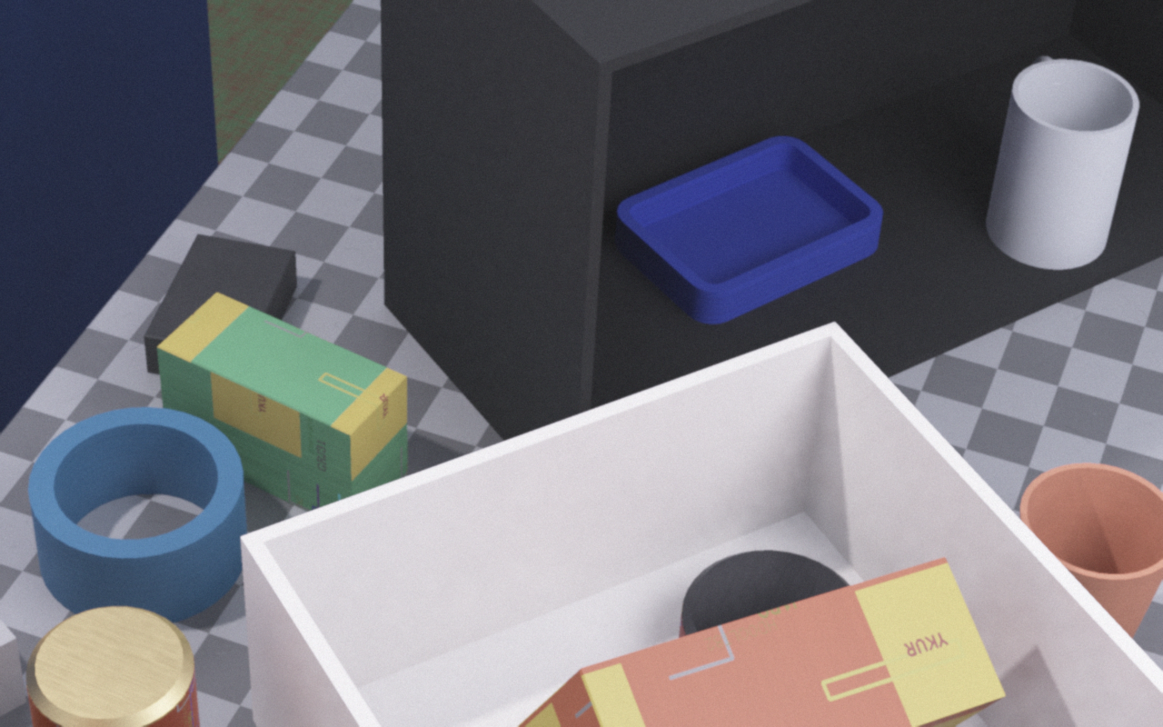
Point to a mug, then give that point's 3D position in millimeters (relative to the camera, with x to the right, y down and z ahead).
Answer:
(1060,166), at (255, -105, 1332)

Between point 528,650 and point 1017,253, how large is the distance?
393 mm

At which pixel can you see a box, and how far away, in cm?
(288, 403), 118.6 cm

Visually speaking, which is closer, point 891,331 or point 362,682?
point 362,682

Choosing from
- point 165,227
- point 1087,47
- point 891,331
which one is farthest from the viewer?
point 165,227

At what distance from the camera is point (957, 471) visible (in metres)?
1.097

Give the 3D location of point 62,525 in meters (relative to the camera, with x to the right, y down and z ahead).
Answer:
(-0.238, 0.074, 1.148)

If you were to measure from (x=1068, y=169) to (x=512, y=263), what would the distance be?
33.0cm

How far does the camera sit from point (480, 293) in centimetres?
123.1

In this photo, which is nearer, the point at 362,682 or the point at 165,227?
the point at 362,682

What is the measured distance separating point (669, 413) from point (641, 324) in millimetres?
201

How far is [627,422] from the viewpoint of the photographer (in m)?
1.122

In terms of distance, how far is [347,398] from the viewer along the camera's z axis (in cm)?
119.0

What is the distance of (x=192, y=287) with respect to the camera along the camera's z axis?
1.306m

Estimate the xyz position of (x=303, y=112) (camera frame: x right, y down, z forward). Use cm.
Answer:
(-16.2, -14.7, 146.4)

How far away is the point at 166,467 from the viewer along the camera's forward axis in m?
1.218

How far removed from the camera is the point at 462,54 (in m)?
1.154

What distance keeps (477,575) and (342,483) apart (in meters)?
0.099

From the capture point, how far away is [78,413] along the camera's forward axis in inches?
50.02
